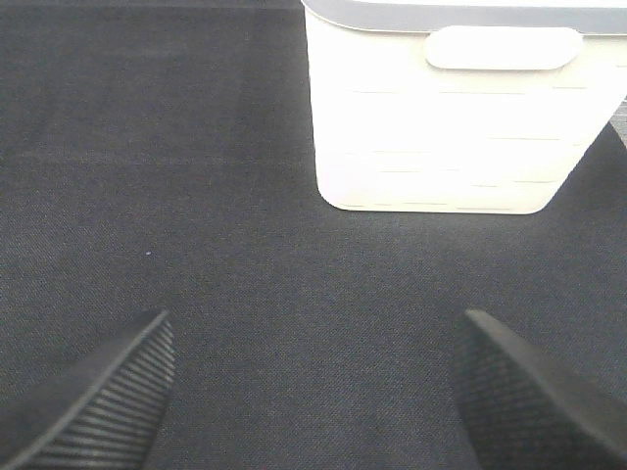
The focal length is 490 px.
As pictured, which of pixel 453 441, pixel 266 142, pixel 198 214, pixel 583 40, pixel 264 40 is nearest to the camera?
pixel 583 40

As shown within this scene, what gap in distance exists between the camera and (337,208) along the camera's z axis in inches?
17.92

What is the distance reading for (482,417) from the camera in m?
0.103

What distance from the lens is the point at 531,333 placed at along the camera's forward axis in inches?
14.91

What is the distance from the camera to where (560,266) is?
0.417 meters

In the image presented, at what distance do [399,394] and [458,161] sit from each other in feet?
0.594

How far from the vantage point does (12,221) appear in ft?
1.458

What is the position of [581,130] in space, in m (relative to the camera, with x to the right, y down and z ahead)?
(0.192, -0.063, 0.356)

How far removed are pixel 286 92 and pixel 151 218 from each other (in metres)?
0.219

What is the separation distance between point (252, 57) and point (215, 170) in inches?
7.61

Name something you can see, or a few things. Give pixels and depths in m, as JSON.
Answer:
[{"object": "white bin", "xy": [460, 117], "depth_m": 0.345}]

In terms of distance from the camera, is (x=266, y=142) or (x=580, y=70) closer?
(x=580, y=70)

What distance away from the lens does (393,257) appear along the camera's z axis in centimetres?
42.2

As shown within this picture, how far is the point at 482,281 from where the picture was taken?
0.407 meters

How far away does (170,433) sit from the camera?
1.094 feet

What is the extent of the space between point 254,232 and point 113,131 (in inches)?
8.09

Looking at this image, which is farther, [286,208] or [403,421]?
[286,208]

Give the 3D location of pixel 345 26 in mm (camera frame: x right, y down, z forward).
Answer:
(18, -111, 285)
